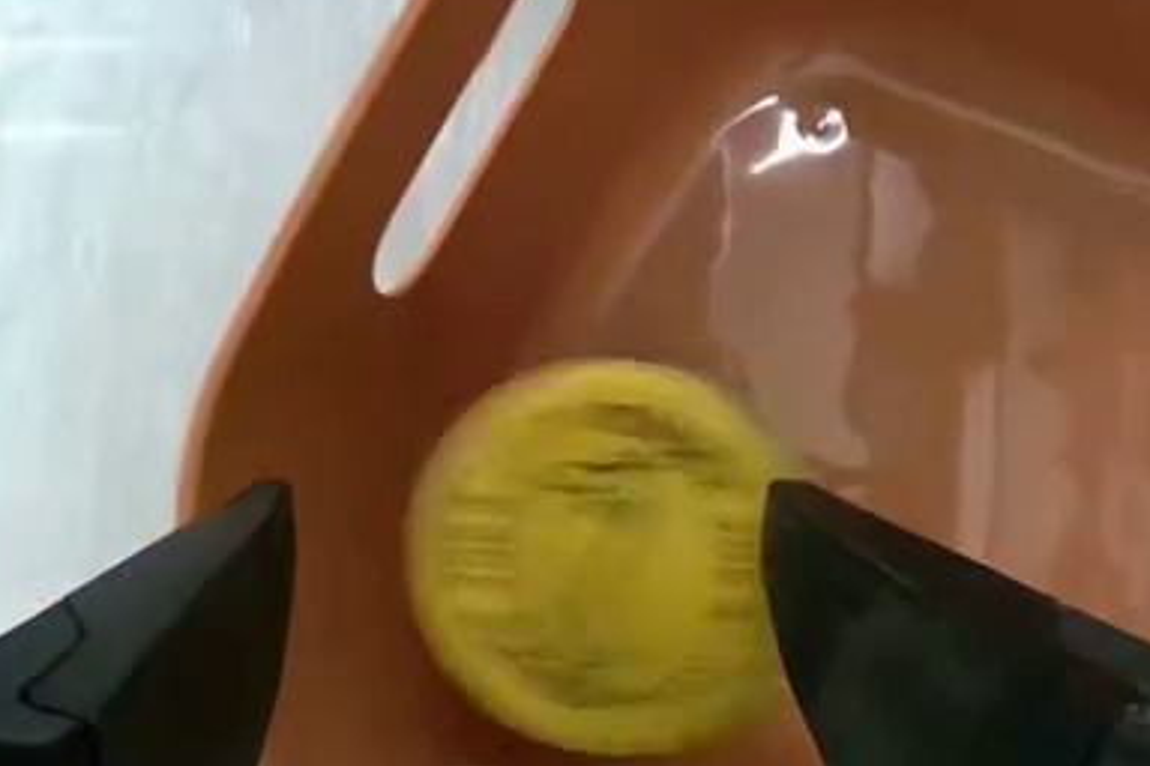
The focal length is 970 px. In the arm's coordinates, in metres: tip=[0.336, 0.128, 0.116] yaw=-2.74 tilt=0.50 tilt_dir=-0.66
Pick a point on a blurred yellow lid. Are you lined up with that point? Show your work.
Blurred yellow lid: at (600, 575)
Where the gripper would land: (563, 518)
Offset right in the image: about 0.004 m
Offset up in the image: about -0.007 m
Image right, in the arm's axes = (cos(yaw), sin(yaw)) = (cos(-2.74), sin(-2.74)) = (-0.920, -0.391)
Image up, in the arm's axes = (-sin(yaw), cos(yaw)) = (0.391, -0.920)
Move = offset right * image right + offset up * image up = 0.004 * (-0.920, -0.391) + (-0.007) * (0.391, -0.920) = (-0.006, 0.005) m
New position = tip + move = (0.336, 0.128) + (-0.006, 0.005) = (0.330, 0.133) m
Length of the move = sqrt((-0.006)^2 + 0.005^2) = 0.008 m
Lined up (within 0.02 m)? 0.008 < 0.02, so yes
